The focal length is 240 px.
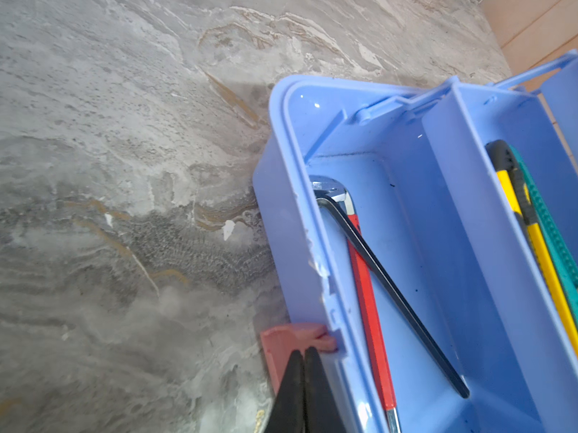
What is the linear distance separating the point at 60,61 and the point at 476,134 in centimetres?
23.6

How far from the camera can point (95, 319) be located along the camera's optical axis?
4.88 inches

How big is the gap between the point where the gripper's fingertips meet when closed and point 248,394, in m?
0.07

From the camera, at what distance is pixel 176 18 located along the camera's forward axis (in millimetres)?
192

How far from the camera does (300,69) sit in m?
0.23

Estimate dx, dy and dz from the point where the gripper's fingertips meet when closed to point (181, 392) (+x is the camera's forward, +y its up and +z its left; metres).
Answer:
(0.035, -0.032, 0.061)

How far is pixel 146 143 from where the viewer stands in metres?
0.16

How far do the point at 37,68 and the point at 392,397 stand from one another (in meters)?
0.29

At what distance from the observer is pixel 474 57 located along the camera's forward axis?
1.347 ft

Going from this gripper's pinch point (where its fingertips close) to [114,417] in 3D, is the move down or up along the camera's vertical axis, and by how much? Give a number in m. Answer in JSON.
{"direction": "down", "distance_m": 0.034}

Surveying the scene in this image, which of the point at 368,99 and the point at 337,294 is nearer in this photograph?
the point at 337,294

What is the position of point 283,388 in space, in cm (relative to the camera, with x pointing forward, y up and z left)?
(7.2, -4.8, 0.1)

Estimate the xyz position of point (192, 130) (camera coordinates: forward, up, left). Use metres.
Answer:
(0.172, 0.055, 0.065)

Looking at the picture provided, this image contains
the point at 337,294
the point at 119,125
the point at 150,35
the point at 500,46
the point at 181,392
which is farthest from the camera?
the point at 500,46

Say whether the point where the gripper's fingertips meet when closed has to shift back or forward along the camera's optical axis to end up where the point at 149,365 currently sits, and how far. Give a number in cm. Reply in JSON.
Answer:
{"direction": "forward", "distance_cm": 3.4}

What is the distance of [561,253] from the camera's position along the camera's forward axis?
0.14 m

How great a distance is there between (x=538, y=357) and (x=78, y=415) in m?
0.22

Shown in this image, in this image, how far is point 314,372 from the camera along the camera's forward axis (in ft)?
0.25

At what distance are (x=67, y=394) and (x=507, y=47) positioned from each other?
2.732ft

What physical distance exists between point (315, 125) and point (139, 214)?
0.12m

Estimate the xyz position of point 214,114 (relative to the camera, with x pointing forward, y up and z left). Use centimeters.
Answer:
(18.1, 6.8, 5.3)

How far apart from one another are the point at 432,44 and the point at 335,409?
0.46 m

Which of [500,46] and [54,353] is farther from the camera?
[500,46]

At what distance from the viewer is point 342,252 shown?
0.18m

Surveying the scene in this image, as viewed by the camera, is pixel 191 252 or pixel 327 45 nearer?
pixel 191 252

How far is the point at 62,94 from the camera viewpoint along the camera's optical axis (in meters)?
0.15

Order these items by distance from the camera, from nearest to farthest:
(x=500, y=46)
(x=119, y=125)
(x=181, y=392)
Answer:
(x=181, y=392) < (x=119, y=125) < (x=500, y=46)
